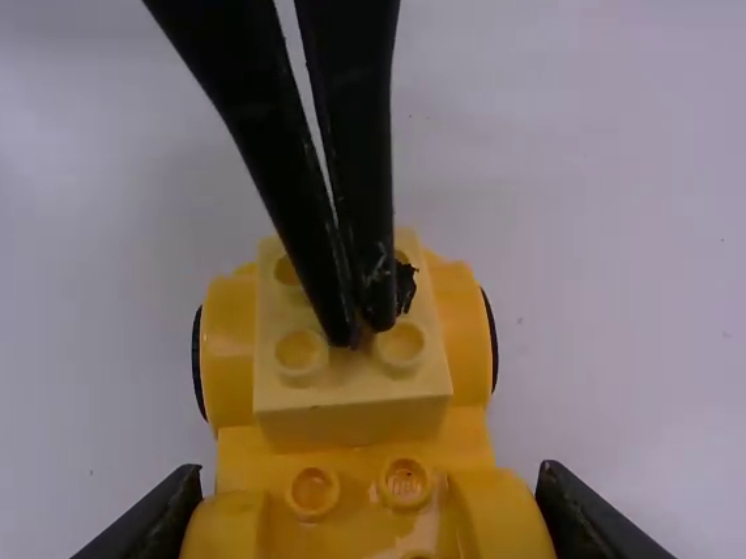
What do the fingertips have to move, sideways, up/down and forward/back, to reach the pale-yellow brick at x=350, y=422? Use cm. 0.4 centimeters left, then 1.8 centimeters up, then 0.1 centimeters back
